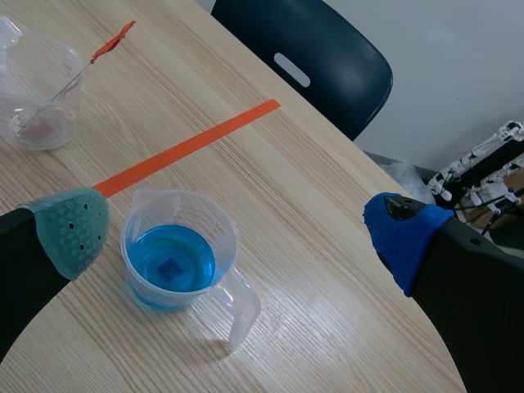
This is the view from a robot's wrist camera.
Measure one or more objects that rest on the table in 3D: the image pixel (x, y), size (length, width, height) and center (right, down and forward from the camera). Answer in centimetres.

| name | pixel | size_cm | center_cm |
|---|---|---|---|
| clear plastic measuring cup | [151, 209] | [13.7, 8.8, 8.7] | [-6.0, 6.4, 29.6] |

